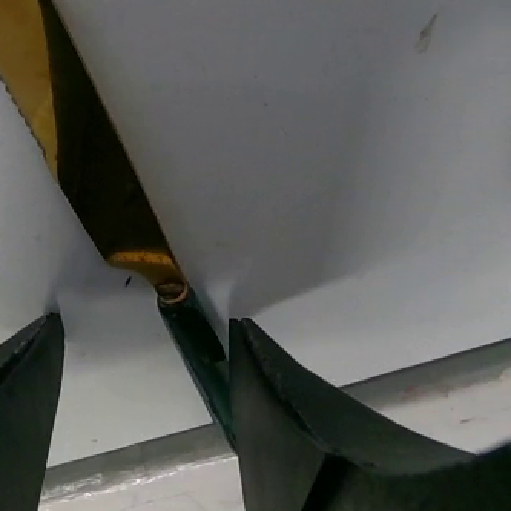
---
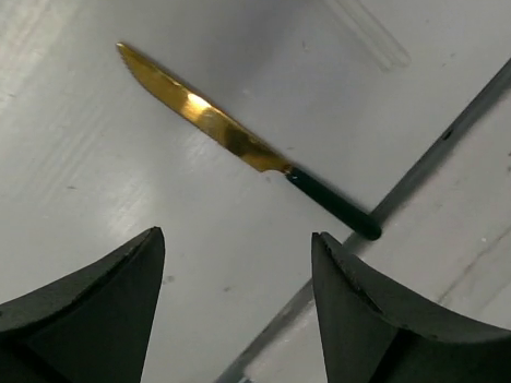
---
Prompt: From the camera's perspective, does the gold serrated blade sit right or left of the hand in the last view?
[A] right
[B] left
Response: [B] left

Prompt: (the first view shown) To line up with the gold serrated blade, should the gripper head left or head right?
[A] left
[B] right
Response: [A] left

